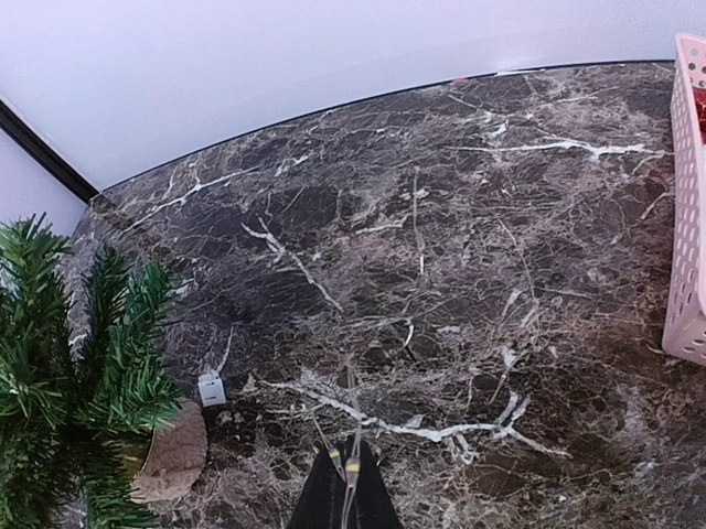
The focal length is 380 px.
Which is the more faraway one, pixel (464, 365) or pixel (567, 456)?
(A) pixel (464, 365)
(B) pixel (567, 456)
Answer:
(A)
Which is nearer to us in this shot, pixel (470, 496) or pixel (264, 230)?
(A) pixel (470, 496)
(B) pixel (264, 230)
Answer:
(A)
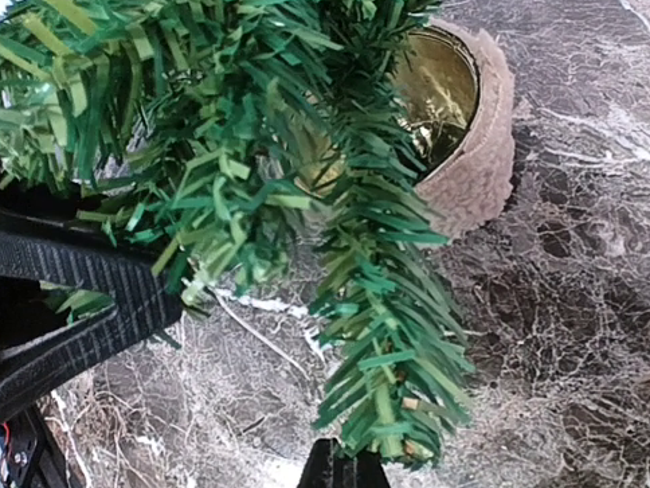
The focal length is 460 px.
Which is the more faraway one, pixel (140, 448) or pixel (42, 58)?
(A) pixel (42, 58)
(B) pixel (140, 448)
Answer:
(B)
Which is nearer to us in this shot, pixel (603, 195) or pixel (157, 465)?
(A) pixel (157, 465)
(B) pixel (603, 195)
Answer:
(B)
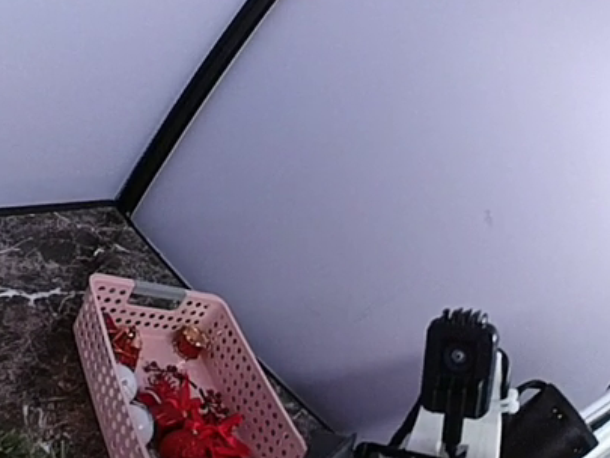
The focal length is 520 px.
Which is the more faraway one, pixel (481, 354) or pixel (524, 104)?
(A) pixel (524, 104)
(B) pixel (481, 354)
Answer:
(A)
Which is nearer to us in this shot, pixel (333, 241) or pixel (24, 151)?
(A) pixel (24, 151)
(B) pixel (333, 241)
Answer:
(A)
